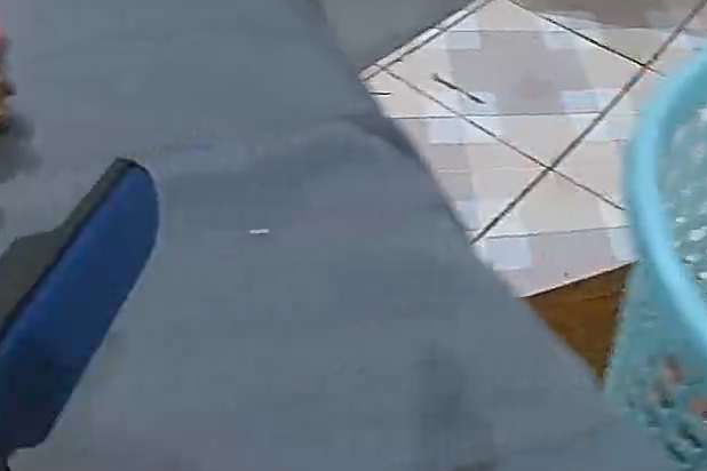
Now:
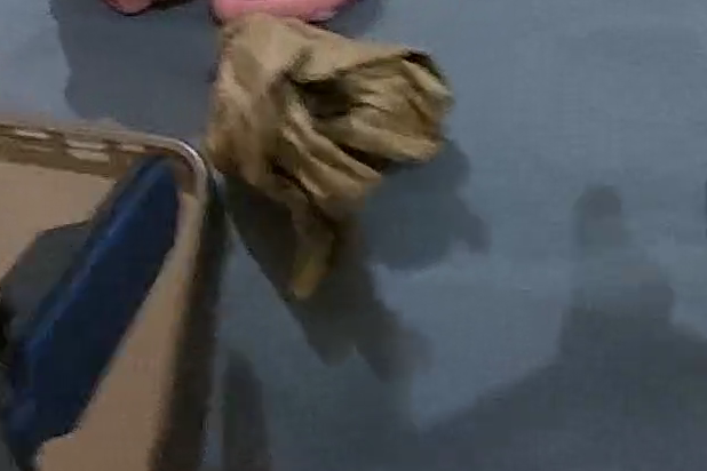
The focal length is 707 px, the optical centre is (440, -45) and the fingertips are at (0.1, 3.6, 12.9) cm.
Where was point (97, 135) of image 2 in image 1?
out of view
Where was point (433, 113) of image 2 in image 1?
out of view
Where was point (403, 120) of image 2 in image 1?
out of view
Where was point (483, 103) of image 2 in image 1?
[50, 101]
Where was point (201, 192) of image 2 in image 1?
out of view
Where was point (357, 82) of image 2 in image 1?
out of view
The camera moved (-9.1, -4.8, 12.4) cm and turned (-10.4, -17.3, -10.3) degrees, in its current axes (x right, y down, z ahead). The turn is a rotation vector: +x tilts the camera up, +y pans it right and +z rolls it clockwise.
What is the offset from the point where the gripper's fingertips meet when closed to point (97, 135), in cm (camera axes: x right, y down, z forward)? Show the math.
In image 1: out of view, so can't triangulate
Depth by eye ≈ 14.8 cm
Right of the camera ≈ -8.0 cm
Down from the camera ≈ 4.2 cm
From the fingertips = (right, down, depth) - fingertips = (-8.0, 4.2, 14.8) - (0.1, 3.6, 12.9) = (-8.1, 0.6, 1.9) cm
Between the fingers? no
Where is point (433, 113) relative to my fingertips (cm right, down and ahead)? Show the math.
In image 1: out of view, so can't triangulate
Depth by eye ≈ 14.0 cm
Right of the camera = (x - centre x) × depth / focal length = (433 - 440) × 14.0 / 707 = -0.1 cm
Down from the camera = (y - centre y) × depth / focal length = (113 - (-45)) × 14.0 / 707 = 3.1 cm
From the fingertips = (right, down, depth) - fingertips = (-0.1, 3.1, 14.0) - (0.1, 3.6, 12.9) = (-0.2, -0.5, 1.1) cm
Between the fingers? maybe
